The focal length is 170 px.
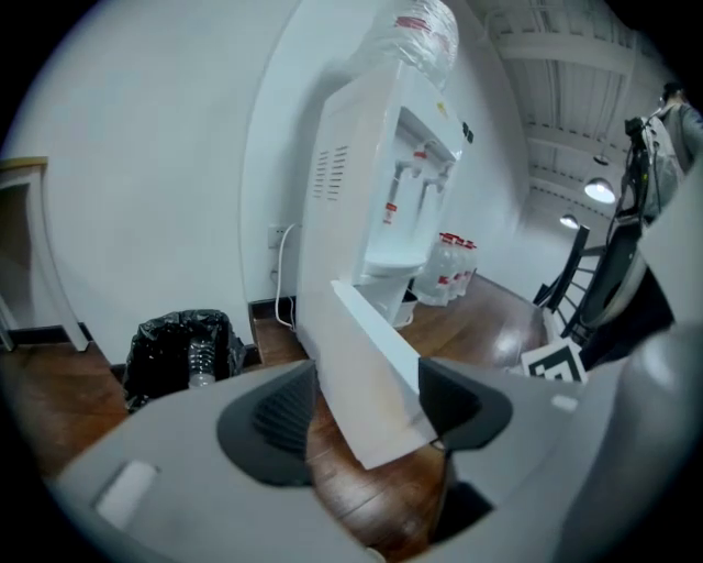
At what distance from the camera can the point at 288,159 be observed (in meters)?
0.453

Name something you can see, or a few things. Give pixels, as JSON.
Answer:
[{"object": "white cable", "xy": [279, 273]}]

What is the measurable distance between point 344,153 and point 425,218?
263 mm

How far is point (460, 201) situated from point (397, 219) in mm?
1288

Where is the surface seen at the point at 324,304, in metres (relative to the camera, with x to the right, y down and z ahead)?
(-0.079, 0.059, 0.384)

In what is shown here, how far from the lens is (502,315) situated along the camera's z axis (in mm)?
1274

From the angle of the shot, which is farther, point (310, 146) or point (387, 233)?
point (310, 146)

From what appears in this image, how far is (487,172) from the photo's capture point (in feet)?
4.201

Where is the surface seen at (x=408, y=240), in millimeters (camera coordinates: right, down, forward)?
(130, -101, 411)

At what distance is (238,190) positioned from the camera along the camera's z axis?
0.887 ft

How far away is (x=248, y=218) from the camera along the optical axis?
0.480 metres

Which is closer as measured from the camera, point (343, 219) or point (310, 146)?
point (343, 219)

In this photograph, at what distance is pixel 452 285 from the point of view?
1125 millimetres

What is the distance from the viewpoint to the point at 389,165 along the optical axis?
270mm

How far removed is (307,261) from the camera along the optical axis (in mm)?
450

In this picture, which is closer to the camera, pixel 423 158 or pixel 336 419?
pixel 423 158

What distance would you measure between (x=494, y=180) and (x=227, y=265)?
8.278ft

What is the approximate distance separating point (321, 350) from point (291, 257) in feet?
1.275
